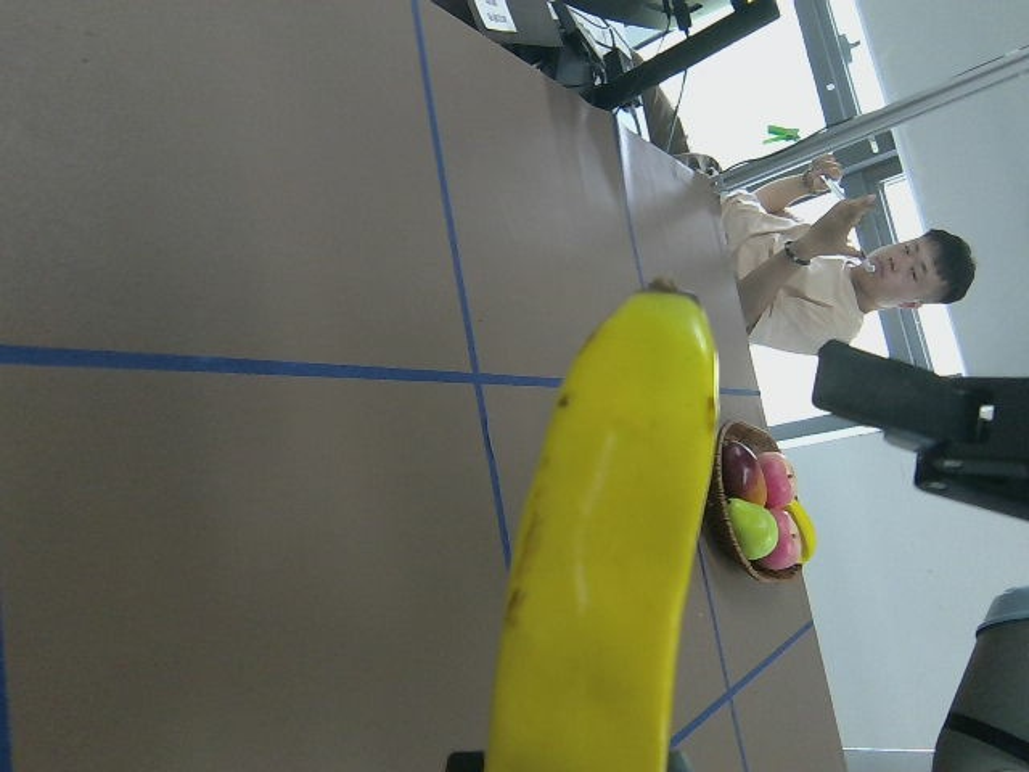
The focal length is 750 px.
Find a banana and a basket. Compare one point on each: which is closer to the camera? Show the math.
Banana: pixel (613, 513), depth ≈ 13.3 cm
Basket: pixel (756, 438), depth ≈ 113.5 cm
Depths: 13.3 < 113.5
Answer: banana
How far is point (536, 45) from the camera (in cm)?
102.7
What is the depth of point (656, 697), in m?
0.129
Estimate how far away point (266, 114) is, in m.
0.549
